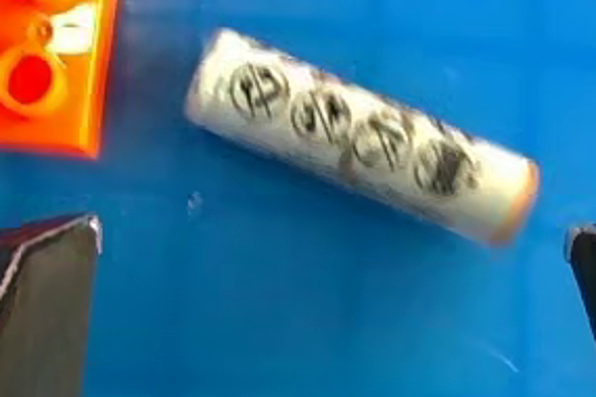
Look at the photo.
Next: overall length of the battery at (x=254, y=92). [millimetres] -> ~52mm.
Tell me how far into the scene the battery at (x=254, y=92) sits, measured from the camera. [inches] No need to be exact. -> ~5in.
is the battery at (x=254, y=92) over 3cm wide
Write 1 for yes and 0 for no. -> 0
